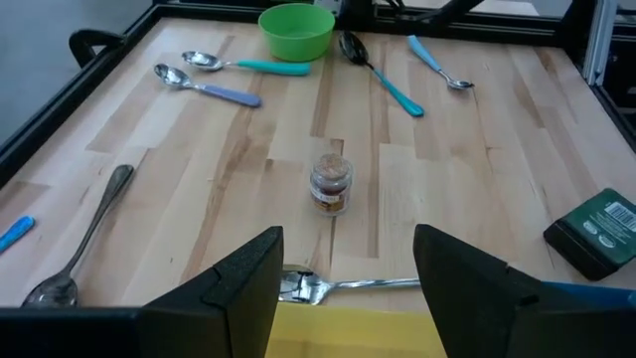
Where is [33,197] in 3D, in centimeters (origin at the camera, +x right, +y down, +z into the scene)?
(-30.5, 1.6, 33.8)

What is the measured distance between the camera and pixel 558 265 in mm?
302

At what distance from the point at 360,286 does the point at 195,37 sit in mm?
499

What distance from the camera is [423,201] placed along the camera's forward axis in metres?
0.345

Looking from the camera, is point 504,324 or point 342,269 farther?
point 342,269

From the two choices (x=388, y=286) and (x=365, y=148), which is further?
(x=365, y=148)

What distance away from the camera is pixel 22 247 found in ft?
0.992

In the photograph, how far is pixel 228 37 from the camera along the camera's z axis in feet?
1.806

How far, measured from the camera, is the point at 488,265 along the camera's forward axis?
7.4cm

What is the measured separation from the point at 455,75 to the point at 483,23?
0.160 meters

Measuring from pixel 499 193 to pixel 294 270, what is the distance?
24.3cm

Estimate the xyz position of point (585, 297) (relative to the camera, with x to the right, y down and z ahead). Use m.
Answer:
(0.180, 0.079, 0.217)

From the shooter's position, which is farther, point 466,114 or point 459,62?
point 459,62

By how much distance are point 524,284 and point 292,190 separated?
0.964 ft

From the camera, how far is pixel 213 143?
1.285 feet

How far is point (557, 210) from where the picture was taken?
34.1 centimetres

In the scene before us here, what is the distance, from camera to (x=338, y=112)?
0.431 m

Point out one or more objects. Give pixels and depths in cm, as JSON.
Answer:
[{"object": "jar", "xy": [330, 186], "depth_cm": 29.5}]
